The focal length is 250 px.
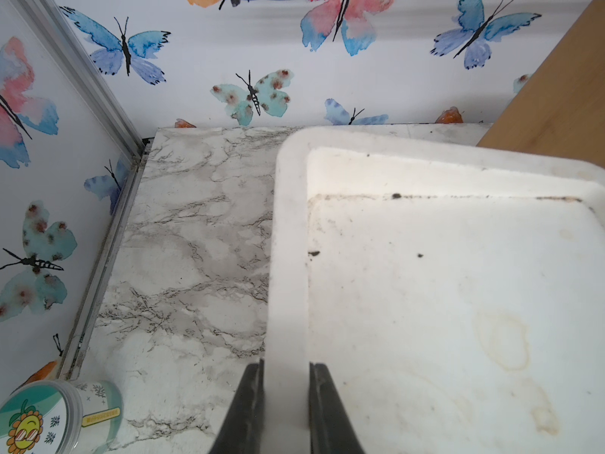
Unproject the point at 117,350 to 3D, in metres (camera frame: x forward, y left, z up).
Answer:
(0.315, 0.246, -0.154)

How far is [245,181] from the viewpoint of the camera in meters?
0.45

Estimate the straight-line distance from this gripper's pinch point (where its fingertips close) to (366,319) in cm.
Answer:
4.2

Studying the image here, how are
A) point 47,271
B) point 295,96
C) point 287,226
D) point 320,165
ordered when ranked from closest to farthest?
1. point 287,226
2. point 320,165
3. point 47,271
4. point 295,96

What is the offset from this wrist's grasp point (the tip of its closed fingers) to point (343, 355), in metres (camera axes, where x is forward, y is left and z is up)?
(0.009, -0.024, 0.003)

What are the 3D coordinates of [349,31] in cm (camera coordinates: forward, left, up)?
(39.8, -7.0, 27.9)

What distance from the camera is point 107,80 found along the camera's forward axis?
1.350 ft

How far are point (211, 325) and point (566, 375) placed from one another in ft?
1.08

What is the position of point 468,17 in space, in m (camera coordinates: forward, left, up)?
(0.401, -0.243, 0.290)

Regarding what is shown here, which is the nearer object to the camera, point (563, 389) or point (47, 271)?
point (563, 389)

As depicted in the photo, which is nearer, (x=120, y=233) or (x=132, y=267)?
(x=132, y=267)

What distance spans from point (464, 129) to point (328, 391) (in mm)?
603

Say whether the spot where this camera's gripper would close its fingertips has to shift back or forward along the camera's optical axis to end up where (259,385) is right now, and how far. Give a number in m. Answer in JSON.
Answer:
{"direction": "back", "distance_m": 0.020}

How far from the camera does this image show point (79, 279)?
0.39 metres

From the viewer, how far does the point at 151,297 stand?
0.35 m

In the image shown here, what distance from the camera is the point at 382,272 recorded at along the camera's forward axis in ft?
0.40

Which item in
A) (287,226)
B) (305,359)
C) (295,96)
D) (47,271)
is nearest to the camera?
(305,359)

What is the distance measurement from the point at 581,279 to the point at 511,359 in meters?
0.06

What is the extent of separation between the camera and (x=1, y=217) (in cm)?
28.3

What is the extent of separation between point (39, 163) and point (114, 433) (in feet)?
1.15

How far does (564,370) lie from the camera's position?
119 mm

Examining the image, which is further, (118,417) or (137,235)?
(137,235)

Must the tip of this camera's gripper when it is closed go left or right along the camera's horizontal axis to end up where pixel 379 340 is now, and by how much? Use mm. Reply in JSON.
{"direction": "right", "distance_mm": 40}

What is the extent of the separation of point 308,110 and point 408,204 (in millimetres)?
419

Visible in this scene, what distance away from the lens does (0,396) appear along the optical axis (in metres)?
0.28

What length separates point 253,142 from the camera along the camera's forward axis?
0.49 metres

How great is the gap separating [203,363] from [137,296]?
0.448ft
